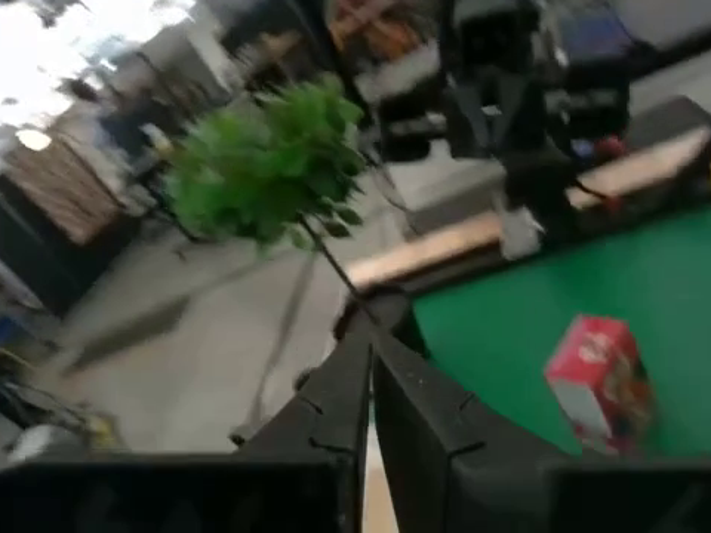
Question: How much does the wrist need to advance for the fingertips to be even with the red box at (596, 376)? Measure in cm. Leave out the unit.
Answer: 23.3

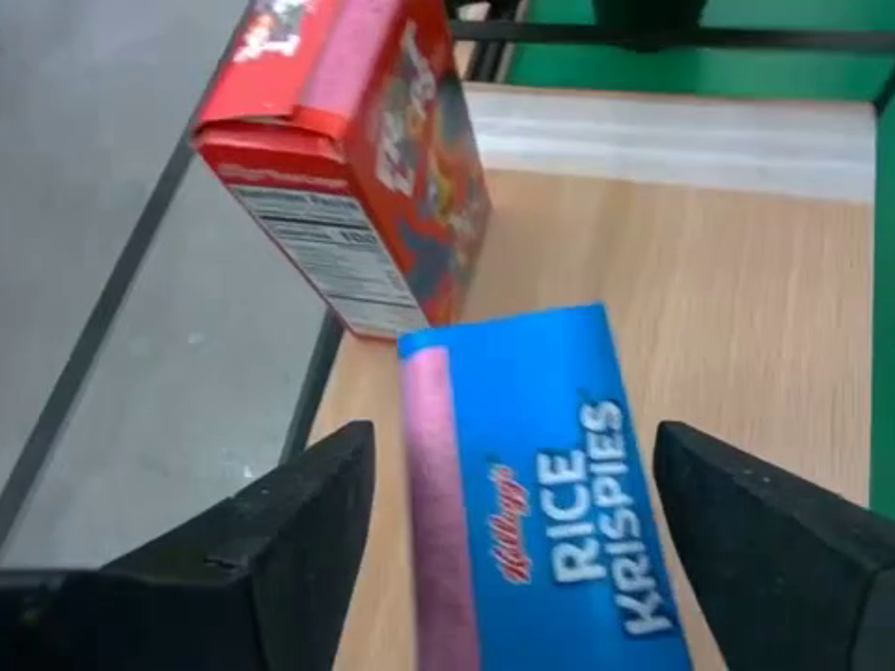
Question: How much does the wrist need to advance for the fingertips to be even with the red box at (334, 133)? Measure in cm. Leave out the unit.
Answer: 4.4

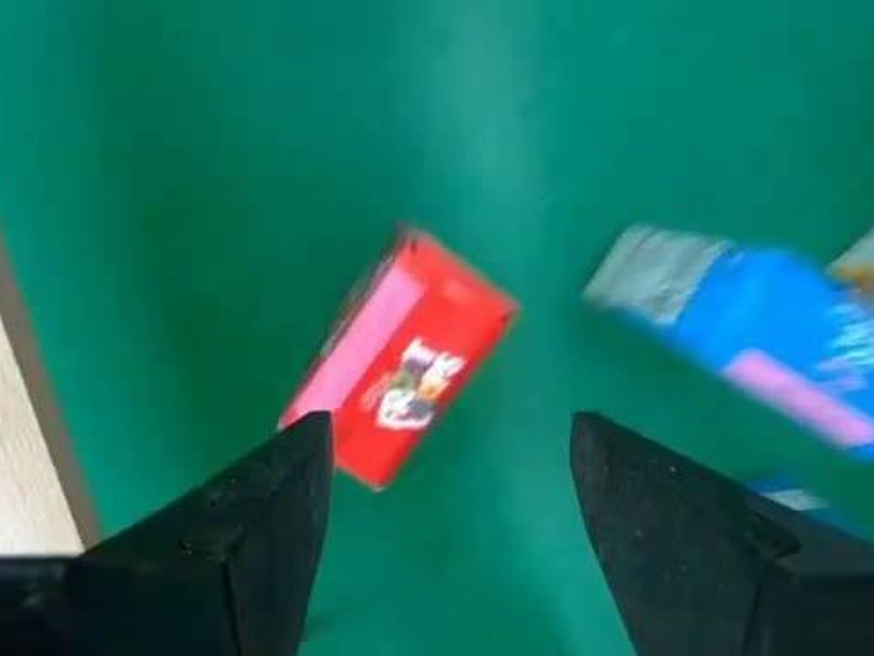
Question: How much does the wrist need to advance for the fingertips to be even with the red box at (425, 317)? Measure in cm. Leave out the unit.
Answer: 6.9

